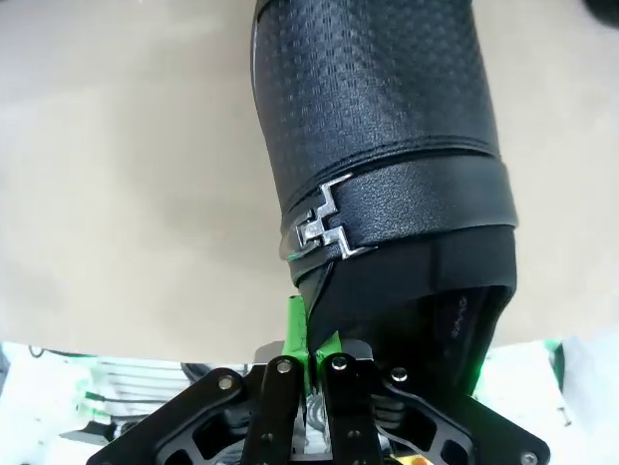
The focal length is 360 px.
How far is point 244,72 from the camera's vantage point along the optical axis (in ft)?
0.558

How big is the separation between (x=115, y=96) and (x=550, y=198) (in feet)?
0.951

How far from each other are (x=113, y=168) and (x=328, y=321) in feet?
0.527

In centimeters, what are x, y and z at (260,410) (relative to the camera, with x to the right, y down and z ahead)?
(-1.3, 4.6, 8.5)

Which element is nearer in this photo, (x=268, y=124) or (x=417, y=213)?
(x=417, y=213)

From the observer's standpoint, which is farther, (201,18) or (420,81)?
(201,18)

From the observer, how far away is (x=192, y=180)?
0.200 metres

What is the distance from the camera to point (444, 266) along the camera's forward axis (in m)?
0.097

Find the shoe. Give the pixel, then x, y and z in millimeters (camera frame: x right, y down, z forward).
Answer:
[378,131], at (20, -30, 103)

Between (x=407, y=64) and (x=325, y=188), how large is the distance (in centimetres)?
4.7

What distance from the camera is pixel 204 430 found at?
8.7 centimetres

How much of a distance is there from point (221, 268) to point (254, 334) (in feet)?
0.225

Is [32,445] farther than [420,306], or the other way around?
[32,445]

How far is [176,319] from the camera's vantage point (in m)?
0.260

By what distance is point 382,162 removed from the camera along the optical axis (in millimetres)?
102

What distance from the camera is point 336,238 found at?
10.5cm

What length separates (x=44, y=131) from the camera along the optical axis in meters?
0.172

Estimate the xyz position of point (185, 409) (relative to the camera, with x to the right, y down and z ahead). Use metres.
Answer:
(-0.034, 0.048, 0.086)
